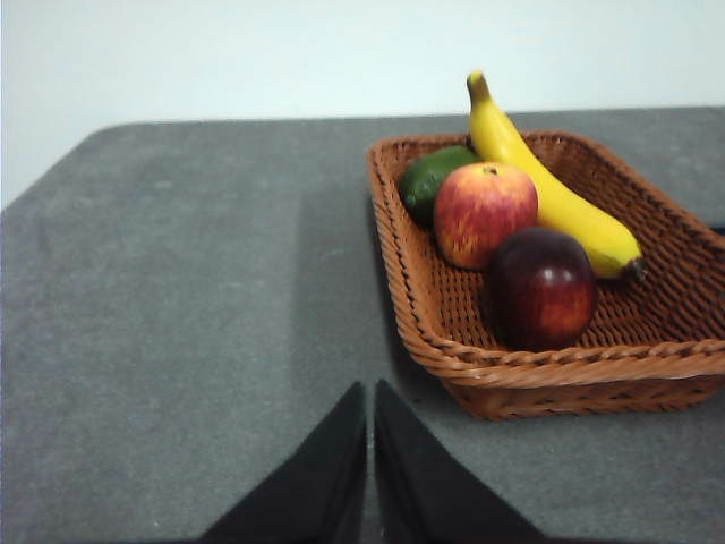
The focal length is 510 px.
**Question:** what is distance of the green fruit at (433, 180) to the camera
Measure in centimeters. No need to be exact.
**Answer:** 38 cm

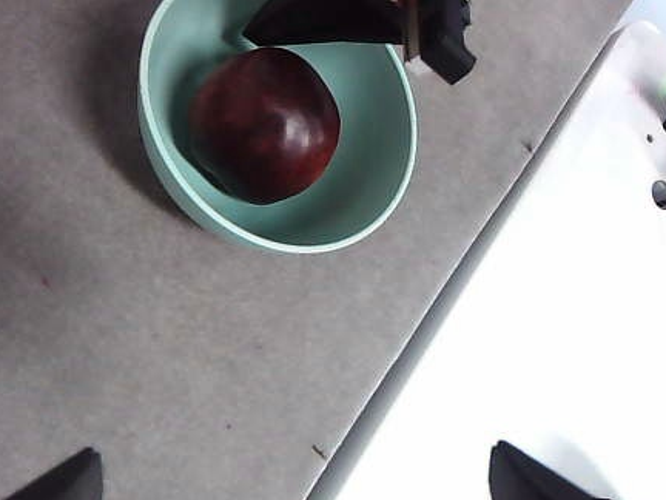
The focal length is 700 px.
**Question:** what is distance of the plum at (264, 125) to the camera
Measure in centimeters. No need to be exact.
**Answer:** 27 cm

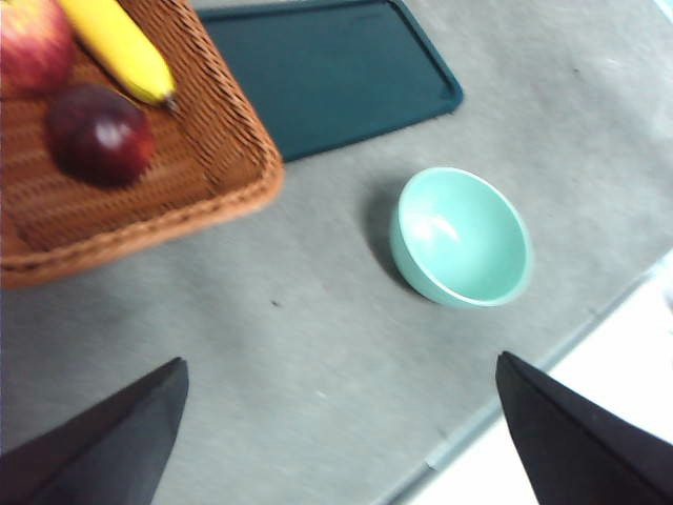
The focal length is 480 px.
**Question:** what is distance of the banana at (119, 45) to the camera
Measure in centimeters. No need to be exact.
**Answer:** 34 cm

